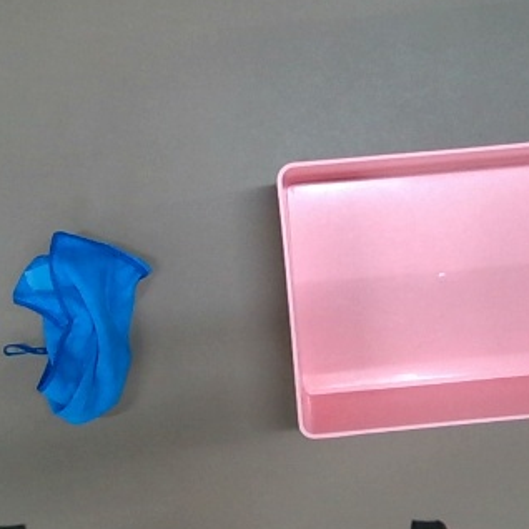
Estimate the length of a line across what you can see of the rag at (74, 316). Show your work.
Physical size ≈ 17.5 cm
Opposite edges: (54, 413), (90, 240)
Apparent size = √((90 − 54)² + (413 − 240)²) = 177 px
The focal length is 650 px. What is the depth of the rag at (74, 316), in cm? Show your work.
Distance from the camera = focal length × physical size / apparent size = 650 × 17.5 / 177 = 64.3 cm
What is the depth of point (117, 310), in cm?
64.6
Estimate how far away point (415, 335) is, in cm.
66.0
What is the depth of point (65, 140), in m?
0.641
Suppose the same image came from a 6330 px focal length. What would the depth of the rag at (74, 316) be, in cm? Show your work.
Distance from the camera = focal length × physical size / apparent size = 6330 × 17.5 / 177 = 625.8 cm
